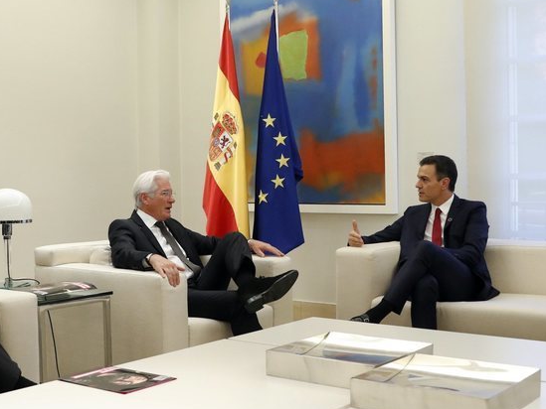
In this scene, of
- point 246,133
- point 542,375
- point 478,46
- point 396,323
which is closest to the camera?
point 542,375

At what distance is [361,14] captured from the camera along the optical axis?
598cm

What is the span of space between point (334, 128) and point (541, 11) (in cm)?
164

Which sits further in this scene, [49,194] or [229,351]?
[49,194]

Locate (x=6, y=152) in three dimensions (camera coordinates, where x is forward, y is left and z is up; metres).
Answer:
(5.94, 1.88, 0.37)

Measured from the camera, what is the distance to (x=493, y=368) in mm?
2323

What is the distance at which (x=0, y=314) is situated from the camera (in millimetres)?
3255

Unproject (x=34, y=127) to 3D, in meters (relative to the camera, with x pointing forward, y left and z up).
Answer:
(6.13, 1.73, 0.56)

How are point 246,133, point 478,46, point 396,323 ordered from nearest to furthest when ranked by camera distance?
point 396,323, point 478,46, point 246,133

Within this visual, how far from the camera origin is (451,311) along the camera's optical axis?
4416 mm

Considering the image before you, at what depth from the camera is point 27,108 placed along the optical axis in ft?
20.0

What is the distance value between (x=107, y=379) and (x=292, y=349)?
1.85ft

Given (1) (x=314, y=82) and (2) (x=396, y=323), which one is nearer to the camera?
(2) (x=396, y=323)

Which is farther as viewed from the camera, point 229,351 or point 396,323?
point 396,323

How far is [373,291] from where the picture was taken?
4.68 meters

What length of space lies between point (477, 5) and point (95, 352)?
3.27m

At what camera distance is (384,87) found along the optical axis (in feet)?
19.3

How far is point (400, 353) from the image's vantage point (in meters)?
2.53

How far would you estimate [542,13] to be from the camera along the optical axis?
5.25m

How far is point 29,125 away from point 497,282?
347cm

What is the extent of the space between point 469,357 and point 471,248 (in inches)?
81.8

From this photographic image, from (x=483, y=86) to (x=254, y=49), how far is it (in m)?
1.91

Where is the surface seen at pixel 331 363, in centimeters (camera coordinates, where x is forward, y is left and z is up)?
(239, -17, -46)
